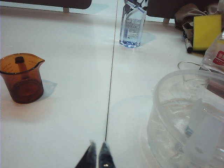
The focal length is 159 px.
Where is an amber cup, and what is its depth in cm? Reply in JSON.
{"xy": [21, 78], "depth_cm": 22.7}
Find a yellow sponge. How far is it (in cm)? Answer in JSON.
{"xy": [207, 31], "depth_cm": 44.0}
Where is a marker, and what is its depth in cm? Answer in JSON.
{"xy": [188, 44], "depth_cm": 47.4}
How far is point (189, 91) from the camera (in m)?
0.32
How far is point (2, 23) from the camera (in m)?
0.50
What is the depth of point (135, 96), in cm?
29.5
